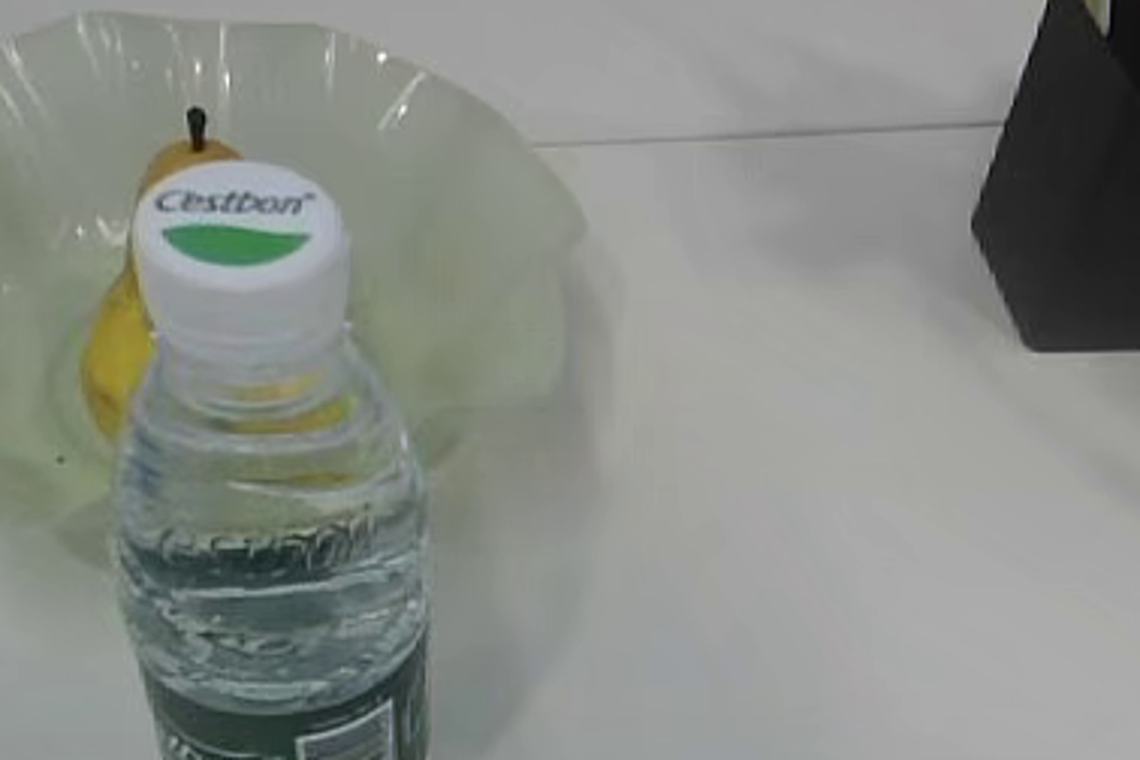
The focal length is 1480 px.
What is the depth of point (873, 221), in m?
0.547
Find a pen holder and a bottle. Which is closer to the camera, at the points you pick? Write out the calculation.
Pen holder: pixel (1138, 200), depth ≈ 46.3 cm
Bottle: pixel (272, 547), depth ≈ 26.0 cm
Compare the depths: 26.0 < 46.3
Closer: bottle
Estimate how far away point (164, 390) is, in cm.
24.6
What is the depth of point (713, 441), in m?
0.465
